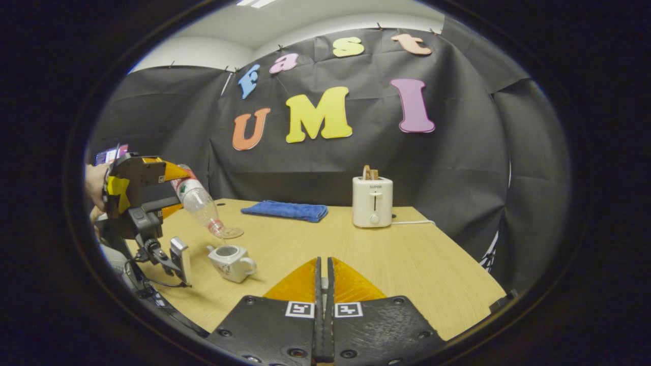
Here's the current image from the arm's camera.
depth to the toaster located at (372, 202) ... 467 mm
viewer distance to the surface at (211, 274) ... 208 mm
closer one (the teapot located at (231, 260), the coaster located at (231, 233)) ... the teapot
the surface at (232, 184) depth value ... 960 mm
